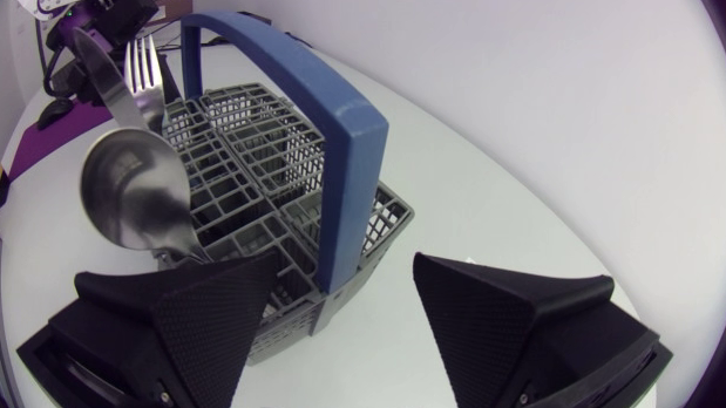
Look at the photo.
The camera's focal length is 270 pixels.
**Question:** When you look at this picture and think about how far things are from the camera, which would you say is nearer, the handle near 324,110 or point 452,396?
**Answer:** the handle near 324,110

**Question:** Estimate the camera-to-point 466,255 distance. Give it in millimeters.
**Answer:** 319 mm

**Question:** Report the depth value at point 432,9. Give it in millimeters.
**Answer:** 429 mm

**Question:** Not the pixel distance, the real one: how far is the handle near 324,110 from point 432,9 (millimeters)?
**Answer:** 540 mm

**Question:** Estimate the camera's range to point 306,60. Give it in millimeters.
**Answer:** 79 mm

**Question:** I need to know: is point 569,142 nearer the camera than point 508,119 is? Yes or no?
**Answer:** yes

